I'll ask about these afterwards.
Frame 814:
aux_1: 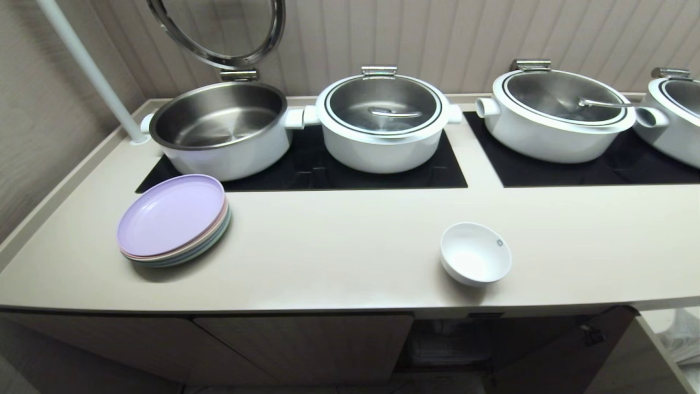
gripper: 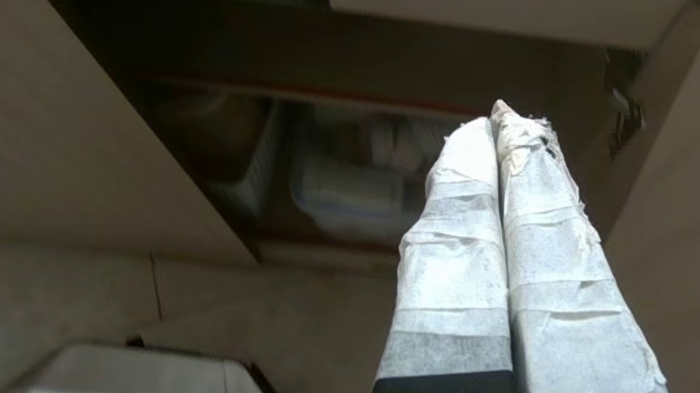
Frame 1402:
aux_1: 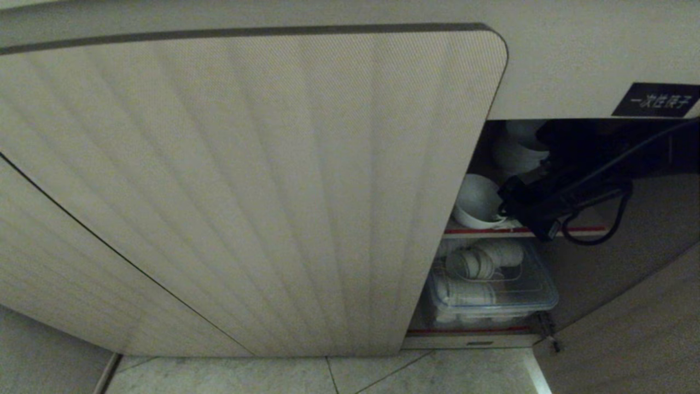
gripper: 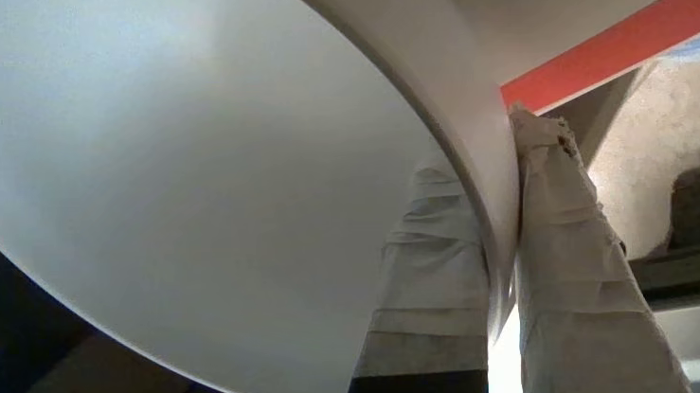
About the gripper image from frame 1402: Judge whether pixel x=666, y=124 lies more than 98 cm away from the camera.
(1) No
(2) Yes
1
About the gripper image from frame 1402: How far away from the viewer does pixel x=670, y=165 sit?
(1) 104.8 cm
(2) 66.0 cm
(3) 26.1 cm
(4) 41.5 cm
2
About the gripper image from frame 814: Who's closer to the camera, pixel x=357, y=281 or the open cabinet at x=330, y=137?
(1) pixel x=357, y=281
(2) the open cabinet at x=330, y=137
2
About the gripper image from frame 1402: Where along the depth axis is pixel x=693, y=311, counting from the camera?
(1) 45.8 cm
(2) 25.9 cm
1
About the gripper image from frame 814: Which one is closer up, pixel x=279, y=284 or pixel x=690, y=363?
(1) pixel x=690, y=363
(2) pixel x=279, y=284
1
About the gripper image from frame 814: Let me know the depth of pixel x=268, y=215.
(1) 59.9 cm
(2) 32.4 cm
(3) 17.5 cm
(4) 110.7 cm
4
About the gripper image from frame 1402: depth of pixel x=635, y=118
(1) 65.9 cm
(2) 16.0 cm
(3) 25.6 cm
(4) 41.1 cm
1
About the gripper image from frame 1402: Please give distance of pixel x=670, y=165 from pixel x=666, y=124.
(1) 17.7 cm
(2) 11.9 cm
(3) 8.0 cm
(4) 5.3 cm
4
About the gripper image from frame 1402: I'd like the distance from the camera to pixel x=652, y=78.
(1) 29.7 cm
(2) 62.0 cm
2
